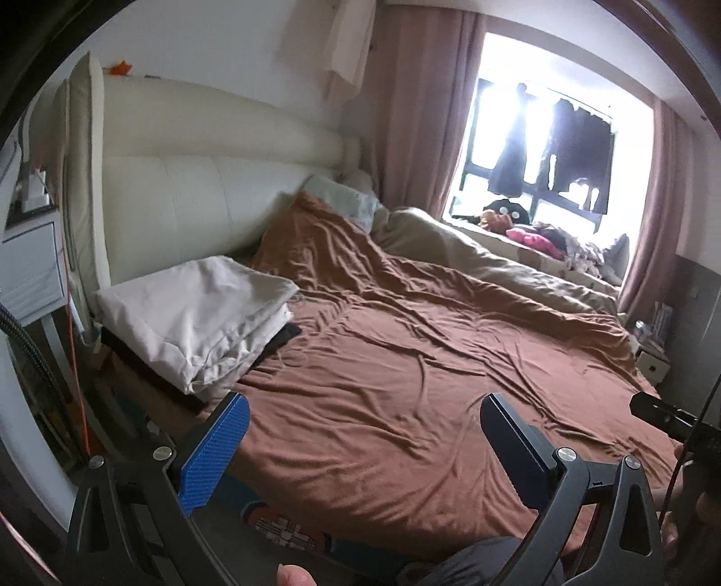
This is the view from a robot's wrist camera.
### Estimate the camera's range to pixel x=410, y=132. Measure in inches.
Approximately 58.7 inches.

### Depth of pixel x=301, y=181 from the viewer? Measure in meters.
I'd say 1.215 meters.

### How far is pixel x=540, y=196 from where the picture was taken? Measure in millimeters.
Estimated at 1953 millimeters.

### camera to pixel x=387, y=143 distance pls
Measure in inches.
Pixel x=387, y=143 sits about 62.0 inches away.

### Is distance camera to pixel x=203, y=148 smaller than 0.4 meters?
No.

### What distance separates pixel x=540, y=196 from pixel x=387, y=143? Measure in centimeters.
roughly 148.4 centimeters

